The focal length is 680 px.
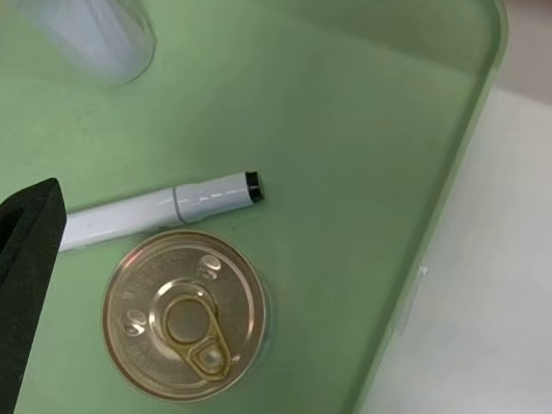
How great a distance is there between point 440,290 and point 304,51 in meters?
0.124

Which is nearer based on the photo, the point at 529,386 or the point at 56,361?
the point at 529,386

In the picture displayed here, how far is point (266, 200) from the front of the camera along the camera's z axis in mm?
301

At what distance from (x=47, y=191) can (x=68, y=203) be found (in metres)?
0.214

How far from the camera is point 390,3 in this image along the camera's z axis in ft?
1.023

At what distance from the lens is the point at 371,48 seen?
308 mm

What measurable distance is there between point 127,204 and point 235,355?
3.40 inches

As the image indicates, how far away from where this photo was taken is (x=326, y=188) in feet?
0.977

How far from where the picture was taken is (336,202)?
29.6cm

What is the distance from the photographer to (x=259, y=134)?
1.010 ft

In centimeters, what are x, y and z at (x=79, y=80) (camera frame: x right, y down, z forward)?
(-9.6, -6.1, 32.8)

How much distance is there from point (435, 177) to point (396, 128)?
1.08 inches

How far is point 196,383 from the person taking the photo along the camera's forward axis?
0.254 meters

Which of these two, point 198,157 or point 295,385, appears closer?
point 295,385

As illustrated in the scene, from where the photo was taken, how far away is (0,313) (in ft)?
0.290

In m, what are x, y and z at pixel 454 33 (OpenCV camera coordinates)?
(0.079, -0.077, 0.304)

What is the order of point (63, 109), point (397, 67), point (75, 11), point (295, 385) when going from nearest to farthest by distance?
point (75, 11)
point (295, 385)
point (397, 67)
point (63, 109)

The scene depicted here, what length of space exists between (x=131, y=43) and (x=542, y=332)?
21.2 centimetres

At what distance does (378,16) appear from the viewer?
12.26 inches

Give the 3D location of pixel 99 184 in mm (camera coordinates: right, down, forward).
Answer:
(-83, -10, 315)

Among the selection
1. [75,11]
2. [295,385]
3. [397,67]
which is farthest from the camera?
[397,67]

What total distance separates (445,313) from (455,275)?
0.055ft

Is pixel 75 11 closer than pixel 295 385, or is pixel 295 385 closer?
pixel 75 11
